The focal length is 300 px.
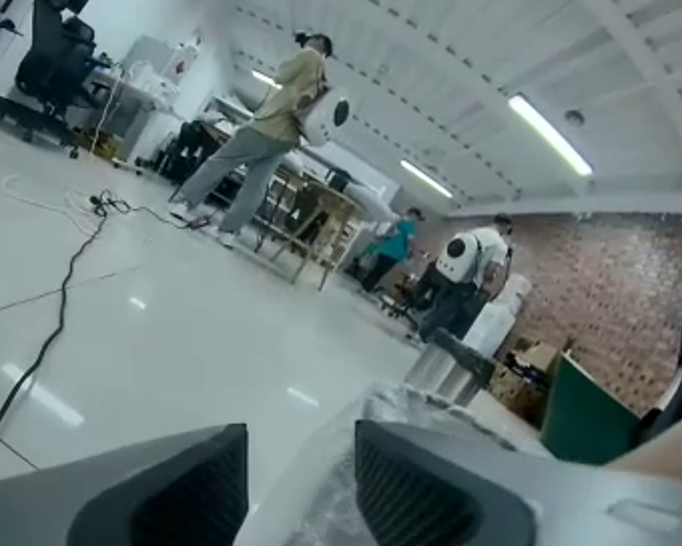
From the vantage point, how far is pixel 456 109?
3893mm

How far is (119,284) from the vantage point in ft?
2.066

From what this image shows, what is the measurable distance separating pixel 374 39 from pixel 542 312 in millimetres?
3966

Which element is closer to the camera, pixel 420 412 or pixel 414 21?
pixel 420 412

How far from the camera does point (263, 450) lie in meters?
0.441

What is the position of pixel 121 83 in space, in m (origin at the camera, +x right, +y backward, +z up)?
(-2.050, -2.203, 1.852)

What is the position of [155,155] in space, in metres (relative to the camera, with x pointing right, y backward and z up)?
(-3.064, -4.366, 2.006)

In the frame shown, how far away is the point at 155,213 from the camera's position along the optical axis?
1.570 metres

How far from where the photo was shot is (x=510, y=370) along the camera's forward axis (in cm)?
275.3

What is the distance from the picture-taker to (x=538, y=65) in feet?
7.994

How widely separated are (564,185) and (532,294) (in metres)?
1.750

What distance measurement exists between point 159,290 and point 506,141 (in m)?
4.621

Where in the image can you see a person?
(271, 125)

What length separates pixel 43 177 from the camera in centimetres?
90.6

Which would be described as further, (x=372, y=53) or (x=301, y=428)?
(x=372, y=53)

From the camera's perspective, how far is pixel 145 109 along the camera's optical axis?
2.710 meters

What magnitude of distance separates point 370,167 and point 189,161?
3.400 m

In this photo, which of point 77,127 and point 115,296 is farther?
point 77,127
